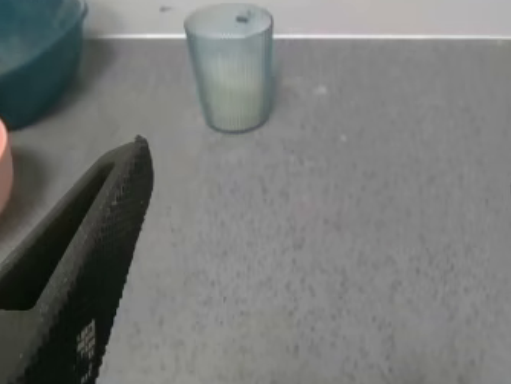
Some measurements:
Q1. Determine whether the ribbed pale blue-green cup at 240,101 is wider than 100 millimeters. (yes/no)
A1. no

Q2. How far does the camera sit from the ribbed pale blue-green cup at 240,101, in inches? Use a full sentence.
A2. From where the picture was taken, the ribbed pale blue-green cup at 240,101 is about 19.4 inches away.

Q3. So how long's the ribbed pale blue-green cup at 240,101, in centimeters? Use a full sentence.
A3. At full length, the ribbed pale blue-green cup at 240,101 measures close to 12.9 centimeters.

